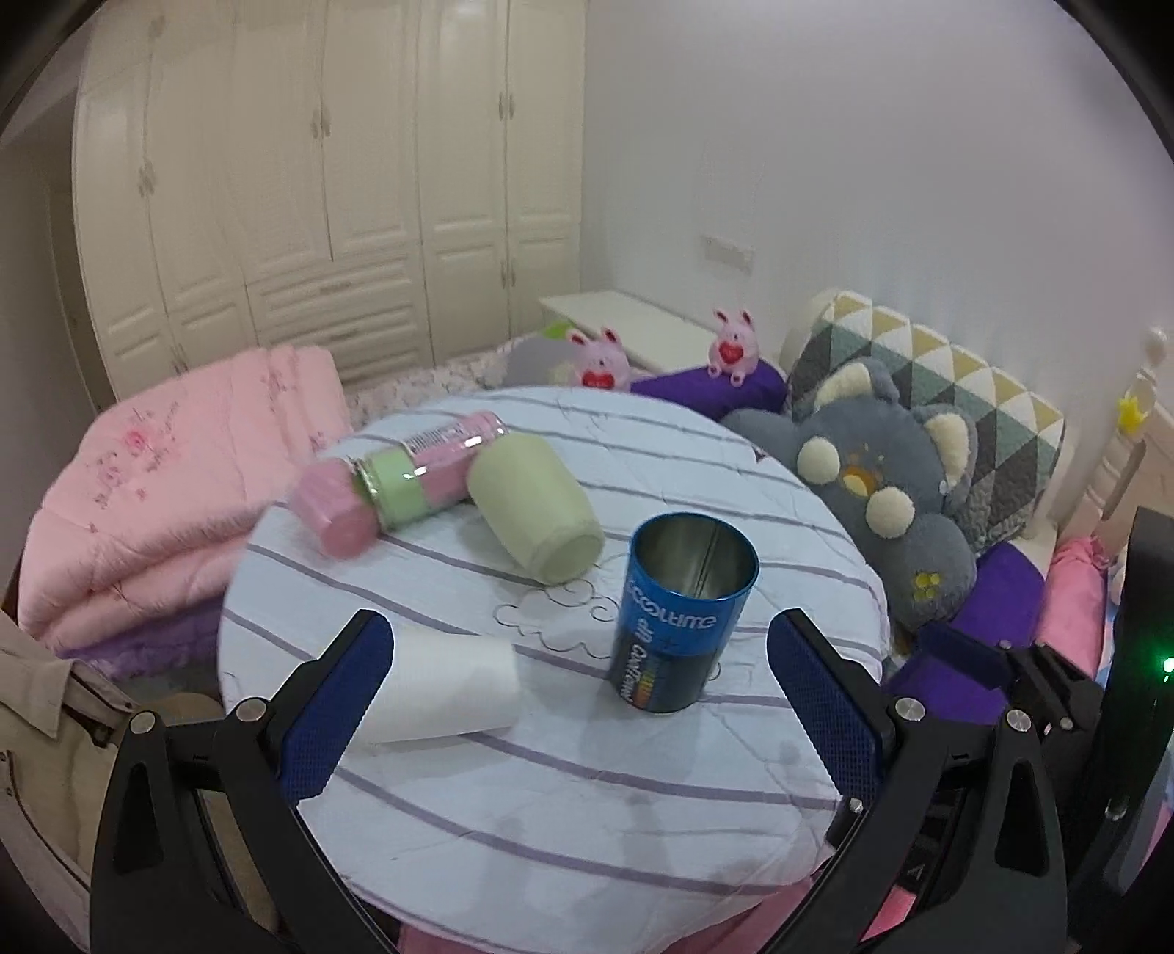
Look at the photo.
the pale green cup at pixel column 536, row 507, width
Roughly 73 millimeters

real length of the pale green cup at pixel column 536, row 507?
Roughly 122 millimeters

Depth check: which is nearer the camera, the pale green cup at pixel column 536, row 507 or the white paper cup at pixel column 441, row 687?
The white paper cup

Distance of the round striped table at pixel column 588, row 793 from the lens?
Roughly 205 millimeters

